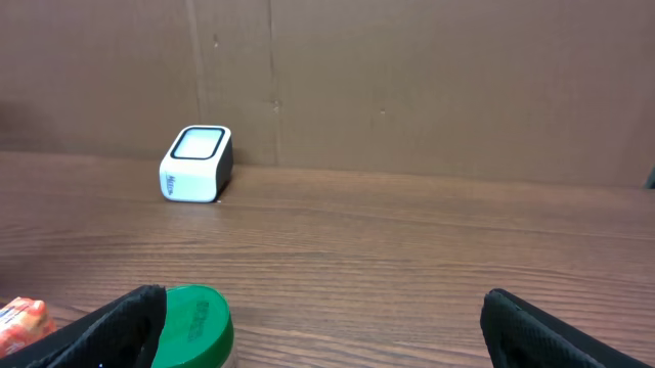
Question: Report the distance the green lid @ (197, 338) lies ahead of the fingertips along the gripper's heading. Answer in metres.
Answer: 0.053 m

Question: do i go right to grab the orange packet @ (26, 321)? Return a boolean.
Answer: false

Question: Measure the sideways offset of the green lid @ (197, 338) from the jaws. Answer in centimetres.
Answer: left 6.8 cm

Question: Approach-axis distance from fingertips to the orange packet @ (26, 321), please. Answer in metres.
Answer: 0.112 m

